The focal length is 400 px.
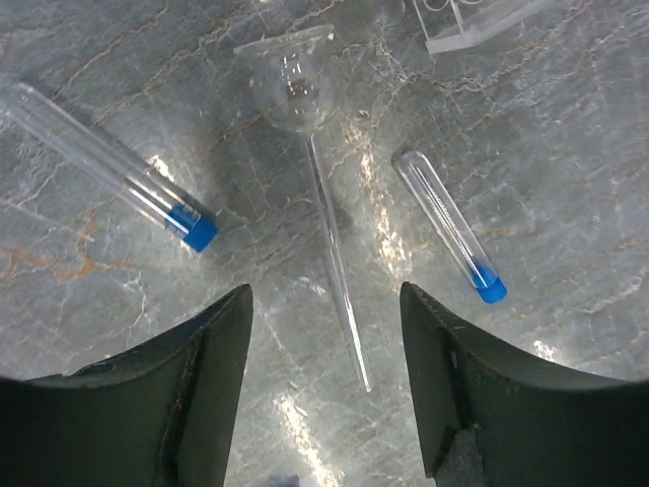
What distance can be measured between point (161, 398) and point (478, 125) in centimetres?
16.1

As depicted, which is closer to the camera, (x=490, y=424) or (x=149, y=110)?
(x=490, y=424)

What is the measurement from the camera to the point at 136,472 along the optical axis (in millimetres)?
66

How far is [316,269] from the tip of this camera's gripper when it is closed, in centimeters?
3.6

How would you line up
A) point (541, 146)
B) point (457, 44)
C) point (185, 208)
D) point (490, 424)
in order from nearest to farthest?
point (490, 424)
point (457, 44)
point (185, 208)
point (541, 146)

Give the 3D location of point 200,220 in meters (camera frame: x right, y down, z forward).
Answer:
(-0.052, -0.010, 0.158)

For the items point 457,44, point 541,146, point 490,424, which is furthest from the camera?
point 541,146

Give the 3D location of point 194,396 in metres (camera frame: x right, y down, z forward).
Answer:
(-0.030, 0.033, 0.087)

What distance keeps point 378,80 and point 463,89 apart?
0.038 metres

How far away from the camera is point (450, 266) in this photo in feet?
0.645

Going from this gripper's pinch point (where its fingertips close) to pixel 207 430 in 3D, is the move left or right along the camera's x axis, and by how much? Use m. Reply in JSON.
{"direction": "left", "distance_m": 0.028}

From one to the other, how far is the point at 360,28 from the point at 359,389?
0.173 meters

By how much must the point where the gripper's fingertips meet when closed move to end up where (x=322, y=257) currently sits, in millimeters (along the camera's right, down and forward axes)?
(-2, -13, 34)

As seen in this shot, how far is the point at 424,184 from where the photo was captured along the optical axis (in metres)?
0.178

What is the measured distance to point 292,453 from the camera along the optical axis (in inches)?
8.78

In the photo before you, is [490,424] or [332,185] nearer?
[490,424]

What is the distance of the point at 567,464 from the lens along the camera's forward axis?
2.03 inches

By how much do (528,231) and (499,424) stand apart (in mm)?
156

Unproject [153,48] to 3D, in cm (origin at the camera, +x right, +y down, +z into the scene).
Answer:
(-6.3, -7.1, 14.2)

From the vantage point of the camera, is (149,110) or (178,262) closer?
(149,110)

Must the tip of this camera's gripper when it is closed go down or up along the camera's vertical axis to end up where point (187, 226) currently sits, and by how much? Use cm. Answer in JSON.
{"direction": "up", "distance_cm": 2.6}

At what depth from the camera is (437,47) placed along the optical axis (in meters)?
0.151

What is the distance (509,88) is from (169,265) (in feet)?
0.541

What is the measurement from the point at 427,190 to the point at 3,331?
0.638 ft

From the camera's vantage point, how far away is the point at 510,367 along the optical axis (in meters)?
0.075

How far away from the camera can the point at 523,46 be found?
0.539ft

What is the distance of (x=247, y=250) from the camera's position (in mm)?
175
